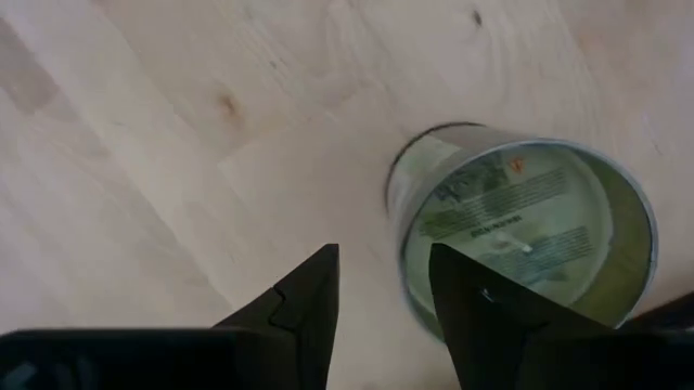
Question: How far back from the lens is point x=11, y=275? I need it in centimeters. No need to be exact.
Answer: 23 centimetres.

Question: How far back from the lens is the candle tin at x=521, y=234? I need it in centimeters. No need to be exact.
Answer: 14 centimetres.

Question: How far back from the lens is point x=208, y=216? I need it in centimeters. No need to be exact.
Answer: 21 centimetres.

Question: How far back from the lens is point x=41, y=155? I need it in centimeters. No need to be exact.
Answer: 20 centimetres.

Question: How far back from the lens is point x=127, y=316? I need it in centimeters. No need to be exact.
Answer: 23 centimetres.

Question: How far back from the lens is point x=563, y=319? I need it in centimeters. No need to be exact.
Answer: 6 centimetres.

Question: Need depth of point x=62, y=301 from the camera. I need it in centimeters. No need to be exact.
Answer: Somewhere near 23 centimetres.

